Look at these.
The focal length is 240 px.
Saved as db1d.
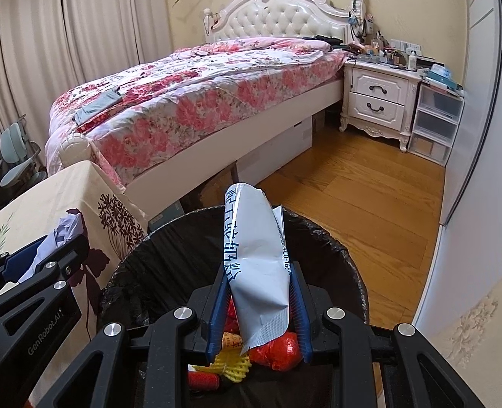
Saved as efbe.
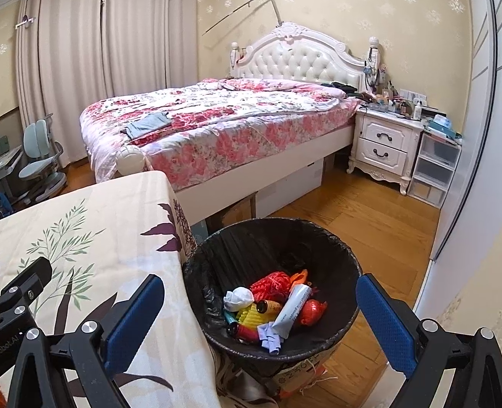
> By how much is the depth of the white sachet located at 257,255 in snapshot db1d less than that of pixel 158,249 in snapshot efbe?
6.8 inches
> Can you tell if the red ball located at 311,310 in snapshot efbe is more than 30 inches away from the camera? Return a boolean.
False
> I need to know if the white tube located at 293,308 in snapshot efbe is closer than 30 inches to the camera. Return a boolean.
True
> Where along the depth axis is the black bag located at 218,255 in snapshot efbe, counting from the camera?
15.8 inches
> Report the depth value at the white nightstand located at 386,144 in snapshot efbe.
58.8 inches
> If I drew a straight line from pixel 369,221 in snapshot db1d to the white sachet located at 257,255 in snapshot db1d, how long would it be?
39.6 inches
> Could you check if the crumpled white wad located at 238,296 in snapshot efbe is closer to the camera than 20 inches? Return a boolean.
True
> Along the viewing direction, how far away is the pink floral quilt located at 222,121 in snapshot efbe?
35.7 inches
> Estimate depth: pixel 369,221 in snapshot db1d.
38.1 inches
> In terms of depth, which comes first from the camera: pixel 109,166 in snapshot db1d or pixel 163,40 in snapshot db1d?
Pixel 109,166 in snapshot db1d
